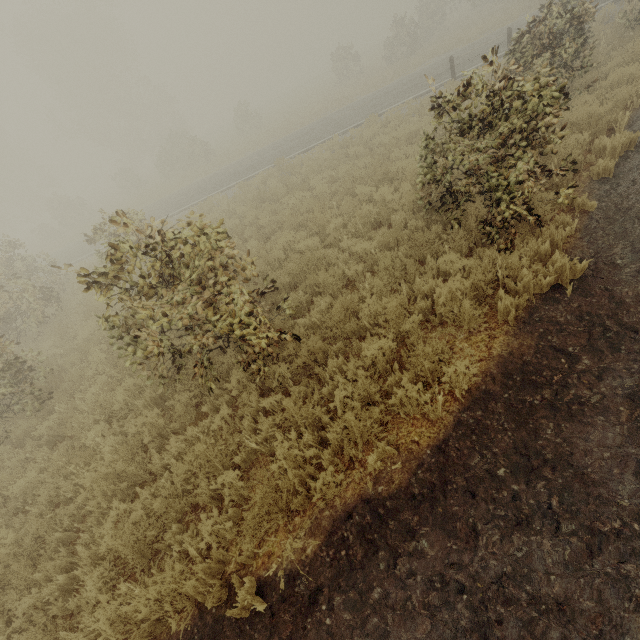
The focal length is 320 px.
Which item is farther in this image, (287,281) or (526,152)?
(287,281)

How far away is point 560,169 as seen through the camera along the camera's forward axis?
18.2 ft

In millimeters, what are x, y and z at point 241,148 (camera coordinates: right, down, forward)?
(-6221, -13591, 25359)

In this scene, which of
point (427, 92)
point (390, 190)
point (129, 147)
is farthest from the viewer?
point (129, 147)

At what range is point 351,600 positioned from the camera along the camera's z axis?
2955 millimetres

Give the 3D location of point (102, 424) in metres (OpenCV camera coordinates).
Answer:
(-4.01, 1.93, 5.90)

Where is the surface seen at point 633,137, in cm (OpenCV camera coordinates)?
(592, -345, 605)

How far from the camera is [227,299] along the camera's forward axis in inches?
171

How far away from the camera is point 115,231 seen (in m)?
10.6

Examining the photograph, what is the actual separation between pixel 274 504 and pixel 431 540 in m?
1.63

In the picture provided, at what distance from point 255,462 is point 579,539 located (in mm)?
3517

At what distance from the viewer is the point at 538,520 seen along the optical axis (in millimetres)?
2852

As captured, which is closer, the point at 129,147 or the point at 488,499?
the point at 488,499

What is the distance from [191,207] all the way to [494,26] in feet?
77.2

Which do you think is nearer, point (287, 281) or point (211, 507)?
point (211, 507)

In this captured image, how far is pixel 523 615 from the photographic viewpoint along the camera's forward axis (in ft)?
8.18

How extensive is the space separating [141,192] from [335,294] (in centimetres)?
3327

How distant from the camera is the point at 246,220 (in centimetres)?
1116

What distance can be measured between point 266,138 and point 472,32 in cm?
1573

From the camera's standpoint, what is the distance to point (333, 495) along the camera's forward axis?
12.0 feet

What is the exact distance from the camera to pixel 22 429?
6.64 m

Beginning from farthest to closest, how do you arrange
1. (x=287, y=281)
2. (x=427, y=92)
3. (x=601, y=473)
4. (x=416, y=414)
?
(x=427, y=92) → (x=287, y=281) → (x=416, y=414) → (x=601, y=473)

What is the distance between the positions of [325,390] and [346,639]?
2508mm
